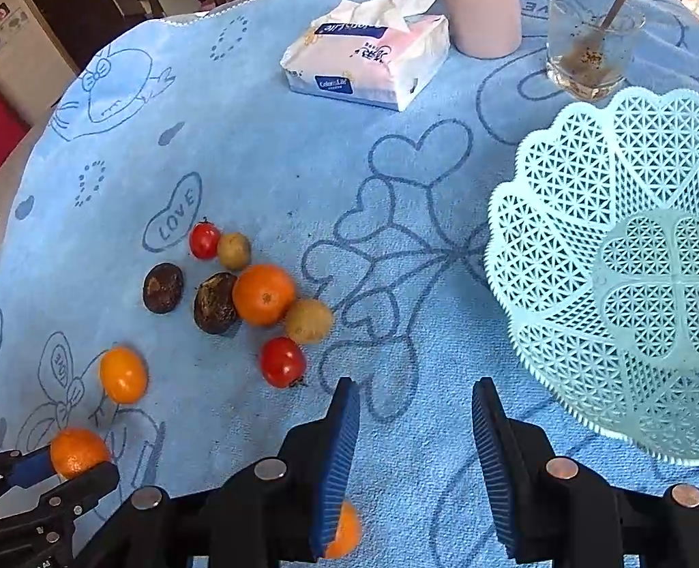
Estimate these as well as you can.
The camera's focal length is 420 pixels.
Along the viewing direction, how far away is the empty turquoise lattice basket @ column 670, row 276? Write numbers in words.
Eighteen centimetres.
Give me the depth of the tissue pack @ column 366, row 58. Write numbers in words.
Twenty-nine centimetres.
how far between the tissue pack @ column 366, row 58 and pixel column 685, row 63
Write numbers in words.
Twenty-eight centimetres.
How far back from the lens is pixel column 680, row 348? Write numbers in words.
Seventeen centimetres.
